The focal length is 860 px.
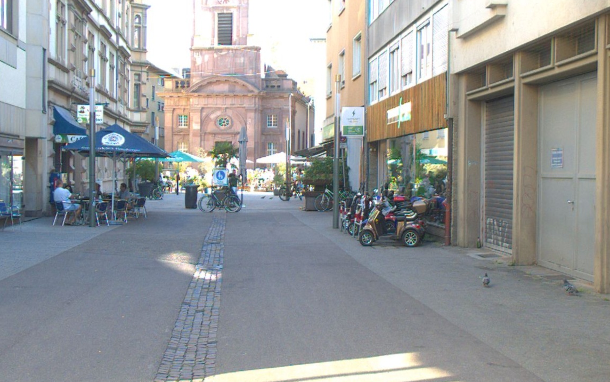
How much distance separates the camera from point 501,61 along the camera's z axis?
1669cm

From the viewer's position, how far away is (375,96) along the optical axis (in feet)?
98.9

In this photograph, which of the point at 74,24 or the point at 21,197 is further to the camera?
the point at 74,24

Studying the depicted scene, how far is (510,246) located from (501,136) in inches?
86.9

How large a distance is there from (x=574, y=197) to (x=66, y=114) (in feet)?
74.7

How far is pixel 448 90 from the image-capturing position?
775 inches

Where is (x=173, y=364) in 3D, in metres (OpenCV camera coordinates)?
(-1.12, 1.41, 7.34)

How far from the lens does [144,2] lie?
2223 inches

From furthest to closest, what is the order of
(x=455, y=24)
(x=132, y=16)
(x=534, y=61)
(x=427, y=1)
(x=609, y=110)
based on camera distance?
(x=132, y=16) → (x=427, y=1) → (x=455, y=24) → (x=534, y=61) → (x=609, y=110)

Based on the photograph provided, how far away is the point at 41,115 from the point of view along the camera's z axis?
27.2m

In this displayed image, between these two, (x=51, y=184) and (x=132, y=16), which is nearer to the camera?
(x=51, y=184)

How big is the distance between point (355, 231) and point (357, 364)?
1483cm

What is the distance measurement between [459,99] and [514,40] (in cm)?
409

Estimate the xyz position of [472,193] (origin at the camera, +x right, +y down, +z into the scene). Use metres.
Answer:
(3.68, 0.06, 18.98)

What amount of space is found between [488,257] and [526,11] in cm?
460

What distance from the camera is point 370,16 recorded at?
31.0m

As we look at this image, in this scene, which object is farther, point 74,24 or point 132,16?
point 132,16

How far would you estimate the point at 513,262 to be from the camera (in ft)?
50.9

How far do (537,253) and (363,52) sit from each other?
1870 centimetres

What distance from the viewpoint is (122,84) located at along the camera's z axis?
168 feet

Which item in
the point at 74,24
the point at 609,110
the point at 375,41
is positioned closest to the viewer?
the point at 609,110

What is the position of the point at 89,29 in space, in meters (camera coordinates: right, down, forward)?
(-9.80, -7.01, 38.95)

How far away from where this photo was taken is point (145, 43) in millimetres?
56611
